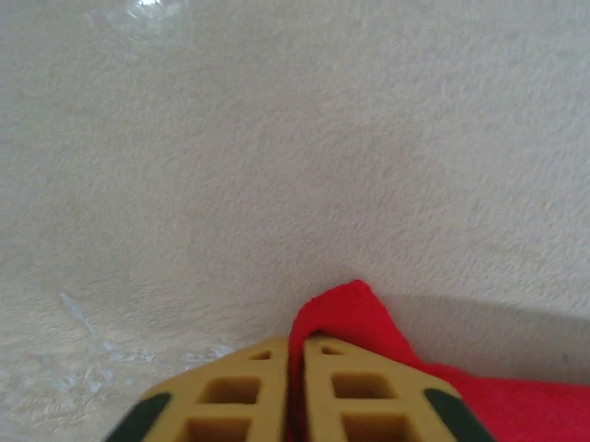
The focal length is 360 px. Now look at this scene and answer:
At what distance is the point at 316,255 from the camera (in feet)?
0.315

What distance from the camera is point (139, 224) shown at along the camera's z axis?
0.104m

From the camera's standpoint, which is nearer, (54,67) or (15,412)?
(54,67)

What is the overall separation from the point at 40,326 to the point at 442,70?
0.141 metres

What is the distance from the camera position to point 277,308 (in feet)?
0.328

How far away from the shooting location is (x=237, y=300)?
102mm

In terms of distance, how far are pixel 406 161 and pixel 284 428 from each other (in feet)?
0.211

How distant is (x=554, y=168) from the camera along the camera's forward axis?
0.083 m

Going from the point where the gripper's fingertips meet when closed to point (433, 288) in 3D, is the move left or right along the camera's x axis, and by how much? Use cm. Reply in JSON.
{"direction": "right", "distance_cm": 3.6}

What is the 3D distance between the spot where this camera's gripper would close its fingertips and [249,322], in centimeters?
1.6

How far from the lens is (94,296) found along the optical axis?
11.1 centimetres

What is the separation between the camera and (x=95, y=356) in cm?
11.4

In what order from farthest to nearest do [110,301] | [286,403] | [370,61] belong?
[110,301] > [370,61] > [286,403]

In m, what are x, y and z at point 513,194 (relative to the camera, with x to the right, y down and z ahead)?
(0.053, -0.006, 0.085)

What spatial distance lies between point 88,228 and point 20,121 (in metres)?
0.038

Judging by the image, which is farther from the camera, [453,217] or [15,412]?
[15,412]

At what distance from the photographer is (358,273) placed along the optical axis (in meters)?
0.095

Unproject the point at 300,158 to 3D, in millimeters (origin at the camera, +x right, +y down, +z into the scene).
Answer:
(2, -15, 93)

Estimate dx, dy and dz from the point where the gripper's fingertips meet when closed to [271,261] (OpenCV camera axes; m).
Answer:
(-0.006, -0.022, 0.005)

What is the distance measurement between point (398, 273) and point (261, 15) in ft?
0.244

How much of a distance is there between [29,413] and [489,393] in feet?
0.476

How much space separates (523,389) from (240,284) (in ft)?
0.252

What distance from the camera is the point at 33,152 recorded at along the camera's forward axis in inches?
4.22

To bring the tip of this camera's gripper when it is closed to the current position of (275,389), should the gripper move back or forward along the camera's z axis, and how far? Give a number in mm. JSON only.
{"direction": "back", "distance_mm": 29}

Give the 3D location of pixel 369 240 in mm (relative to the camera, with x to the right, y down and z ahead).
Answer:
(20, 6, 93)

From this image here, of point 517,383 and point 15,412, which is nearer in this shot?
point 517,383

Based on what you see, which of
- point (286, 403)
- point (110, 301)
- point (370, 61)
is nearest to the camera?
point (286, 403)
